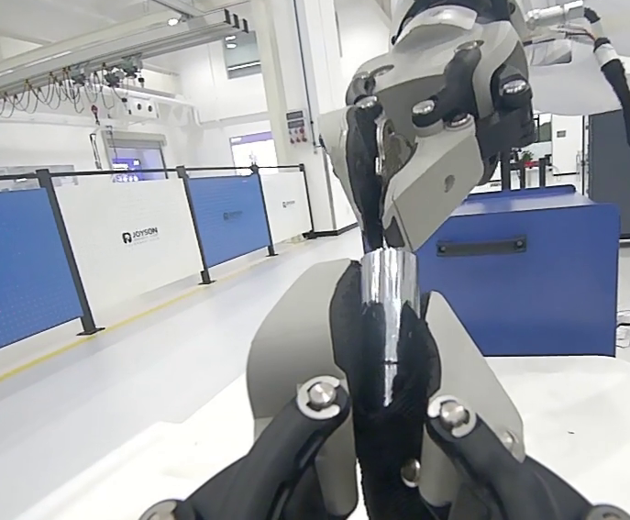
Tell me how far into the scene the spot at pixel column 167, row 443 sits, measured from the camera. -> 489 millimeters
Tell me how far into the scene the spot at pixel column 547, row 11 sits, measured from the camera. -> 202 millimeters
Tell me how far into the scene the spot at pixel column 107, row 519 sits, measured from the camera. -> 377 millimeters
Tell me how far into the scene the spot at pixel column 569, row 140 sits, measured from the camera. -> 5086 millimeters
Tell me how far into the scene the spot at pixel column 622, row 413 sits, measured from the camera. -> 421 millimeters
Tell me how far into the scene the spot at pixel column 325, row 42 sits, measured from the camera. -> 5300 millimeters
